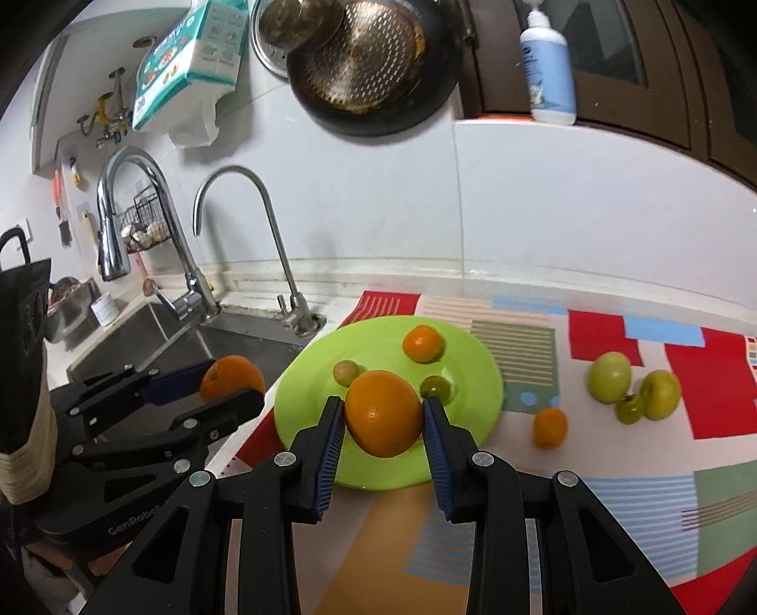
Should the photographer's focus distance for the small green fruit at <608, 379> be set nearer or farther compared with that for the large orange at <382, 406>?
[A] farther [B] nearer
[A] farther
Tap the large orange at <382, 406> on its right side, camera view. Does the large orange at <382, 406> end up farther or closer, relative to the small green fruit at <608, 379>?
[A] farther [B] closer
[A] farther
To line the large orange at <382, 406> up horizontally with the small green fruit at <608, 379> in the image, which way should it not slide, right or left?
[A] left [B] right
[A] left
